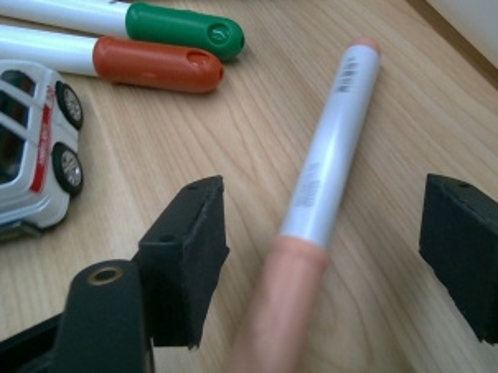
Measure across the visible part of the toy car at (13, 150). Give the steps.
Physical size ≈ 5.2 cm
Endpoints: (13, 61), (13, 236)
Size in the image = 236 − 61 = 175 px
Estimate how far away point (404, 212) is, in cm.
11.7
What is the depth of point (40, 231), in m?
0.107
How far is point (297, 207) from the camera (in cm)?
10.6
